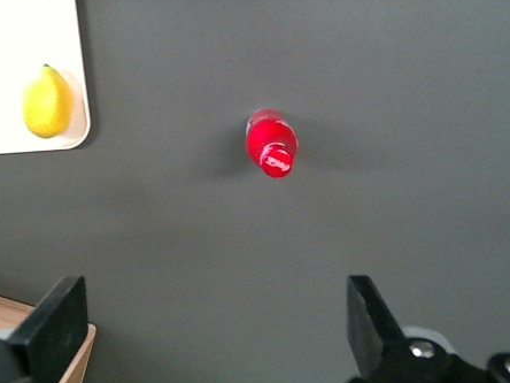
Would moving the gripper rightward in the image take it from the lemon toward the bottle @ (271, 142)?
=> yes
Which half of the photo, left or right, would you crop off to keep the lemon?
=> right
